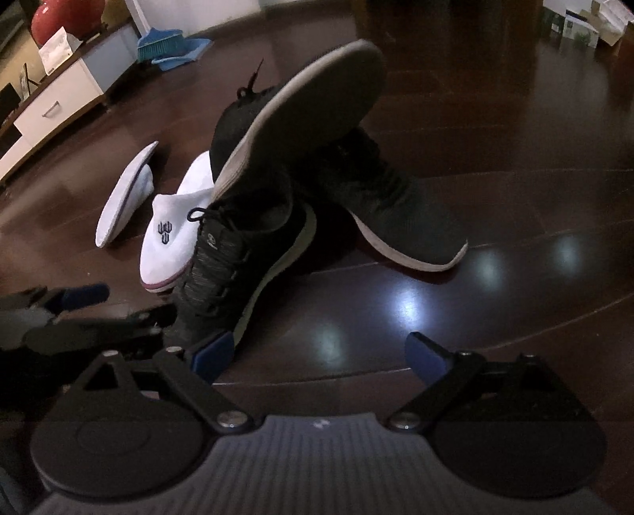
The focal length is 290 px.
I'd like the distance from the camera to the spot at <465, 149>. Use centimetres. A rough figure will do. Around 39 cm.
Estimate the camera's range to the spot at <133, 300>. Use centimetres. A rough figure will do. Around 36 cm.
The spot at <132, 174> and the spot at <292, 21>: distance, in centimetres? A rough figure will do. Around 99 cm.
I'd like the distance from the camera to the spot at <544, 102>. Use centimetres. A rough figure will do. Around 44 cm.
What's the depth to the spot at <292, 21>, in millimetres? Around 899 mm.
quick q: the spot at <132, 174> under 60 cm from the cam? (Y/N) Y.
